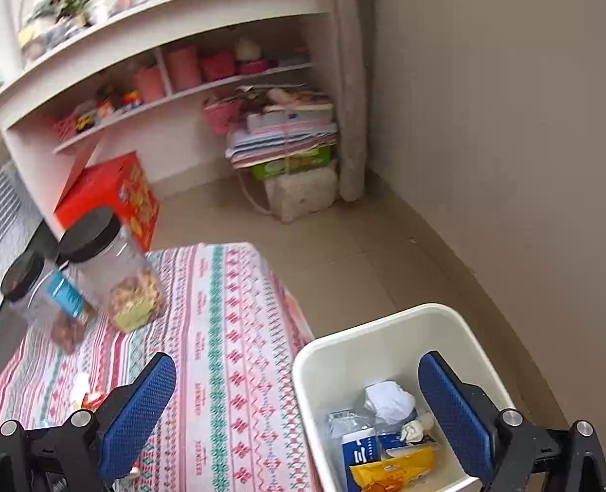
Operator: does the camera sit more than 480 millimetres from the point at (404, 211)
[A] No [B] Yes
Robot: B
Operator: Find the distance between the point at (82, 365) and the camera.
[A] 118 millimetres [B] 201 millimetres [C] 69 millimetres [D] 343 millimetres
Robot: D
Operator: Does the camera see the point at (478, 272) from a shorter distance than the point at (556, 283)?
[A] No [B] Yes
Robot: A
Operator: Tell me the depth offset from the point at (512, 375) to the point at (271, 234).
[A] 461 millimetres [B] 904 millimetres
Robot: A
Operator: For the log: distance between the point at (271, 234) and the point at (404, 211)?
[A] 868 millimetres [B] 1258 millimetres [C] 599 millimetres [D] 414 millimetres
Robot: D
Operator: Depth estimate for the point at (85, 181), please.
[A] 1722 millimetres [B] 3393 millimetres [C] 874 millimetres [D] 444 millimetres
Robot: C
